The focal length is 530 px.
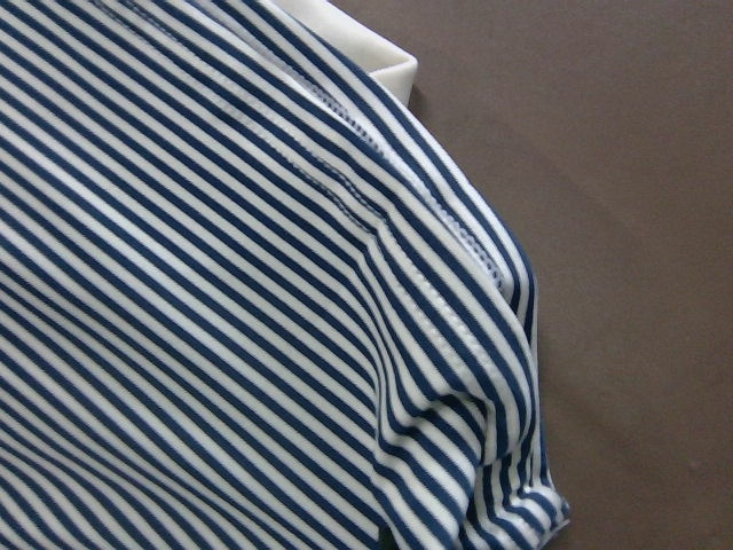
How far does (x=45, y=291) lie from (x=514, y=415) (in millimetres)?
147

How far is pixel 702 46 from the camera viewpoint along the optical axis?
17.3 centimetres

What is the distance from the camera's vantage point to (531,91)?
17.4cm

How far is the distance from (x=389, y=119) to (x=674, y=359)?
118 millimetres

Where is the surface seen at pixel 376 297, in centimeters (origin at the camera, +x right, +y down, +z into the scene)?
(0.2, 0.7, 15.8)

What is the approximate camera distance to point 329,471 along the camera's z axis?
0.16 meters

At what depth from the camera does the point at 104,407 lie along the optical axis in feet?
0.54

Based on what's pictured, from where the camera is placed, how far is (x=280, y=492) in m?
0.16

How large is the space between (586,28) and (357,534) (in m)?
0.18

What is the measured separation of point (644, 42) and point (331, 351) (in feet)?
0.47

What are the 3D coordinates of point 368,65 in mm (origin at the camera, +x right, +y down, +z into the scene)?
(0, -68, 173)

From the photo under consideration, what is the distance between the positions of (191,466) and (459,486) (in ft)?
0.27

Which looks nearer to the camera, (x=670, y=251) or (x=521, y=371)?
(x=521, y=371)

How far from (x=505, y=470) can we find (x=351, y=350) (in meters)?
0.06

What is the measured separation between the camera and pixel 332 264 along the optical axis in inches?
6.59

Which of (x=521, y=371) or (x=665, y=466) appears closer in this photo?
(x=521, y=371)

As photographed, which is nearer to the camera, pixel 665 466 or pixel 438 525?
pixel 438 525

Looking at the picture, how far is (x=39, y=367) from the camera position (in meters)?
0.17

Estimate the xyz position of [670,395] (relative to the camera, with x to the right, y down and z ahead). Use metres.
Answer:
(0.096, 0.039, 0.168)

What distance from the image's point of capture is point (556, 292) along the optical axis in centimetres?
17.1

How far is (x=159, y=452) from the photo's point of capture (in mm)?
162
